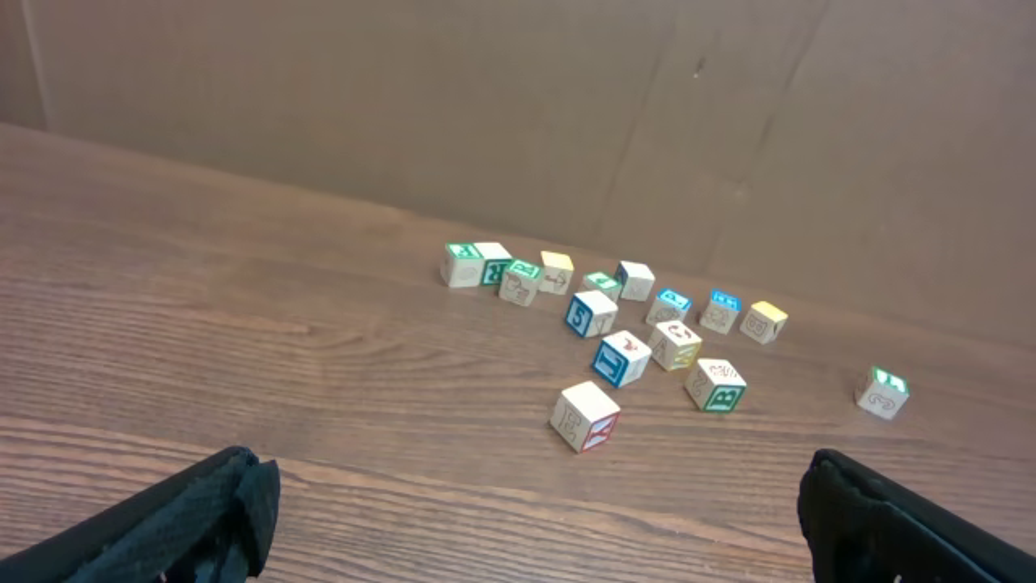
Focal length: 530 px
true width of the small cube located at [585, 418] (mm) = 42
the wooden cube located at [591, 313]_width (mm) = 40
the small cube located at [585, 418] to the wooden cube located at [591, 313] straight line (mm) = 139
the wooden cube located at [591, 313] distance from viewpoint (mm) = 457
